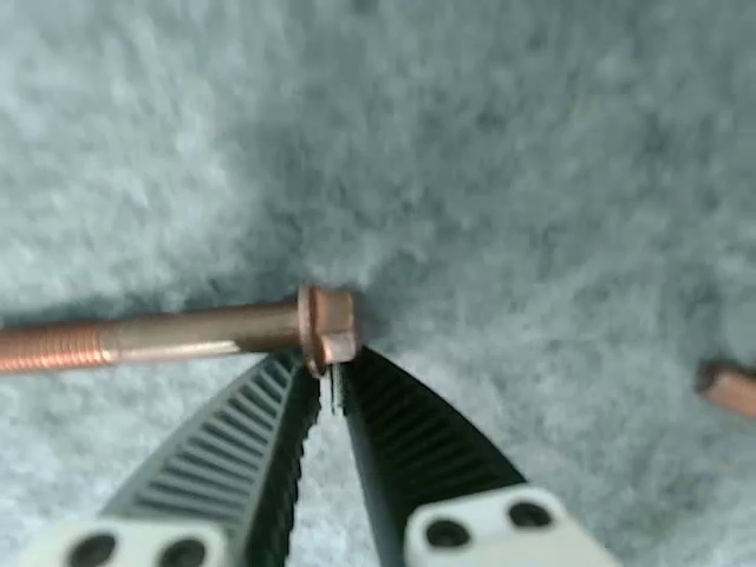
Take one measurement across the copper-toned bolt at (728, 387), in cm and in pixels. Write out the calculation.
Real span ≈ 1.1 cm
Edges: (722, 406), (737, 365)
Apparent span = sqrt((737 - 722)^2 + (406 - 365)^2) = 44 px
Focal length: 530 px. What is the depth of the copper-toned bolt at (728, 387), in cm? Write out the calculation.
Distance from the camera = focal length * real span / apparent span = 530 * 1.1 / 44 = 13.2 cm
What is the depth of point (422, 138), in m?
0.099
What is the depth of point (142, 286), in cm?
11.1
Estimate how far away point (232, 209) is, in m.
0.103
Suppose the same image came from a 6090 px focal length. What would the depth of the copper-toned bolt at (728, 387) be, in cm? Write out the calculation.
Distance from the camera = focal length * real span / apparent span = 6090 * 1.1 / 44 = 152.3 cm
